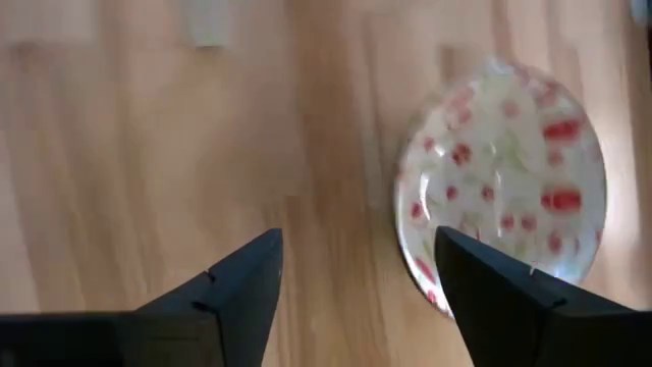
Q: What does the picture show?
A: A blurry view past two dark gripper fingers of a round white dish with red and green patterning on a wooden surface.
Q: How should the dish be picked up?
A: Gently, by its rim.
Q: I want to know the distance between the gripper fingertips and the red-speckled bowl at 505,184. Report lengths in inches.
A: 4.6
